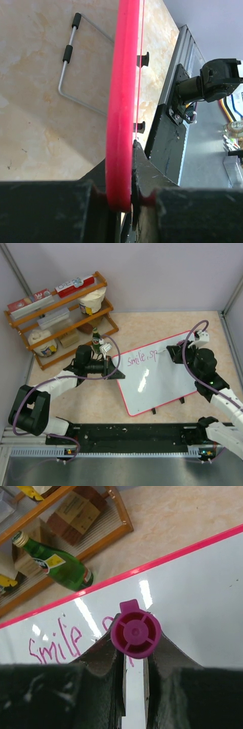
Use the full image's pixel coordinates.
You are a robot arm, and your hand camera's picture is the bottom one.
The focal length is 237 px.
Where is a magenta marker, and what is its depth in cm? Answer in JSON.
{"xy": [136, 633], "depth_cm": 8.0}
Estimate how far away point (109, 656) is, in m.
0.082
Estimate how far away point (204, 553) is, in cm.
19.0
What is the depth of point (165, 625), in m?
0.211
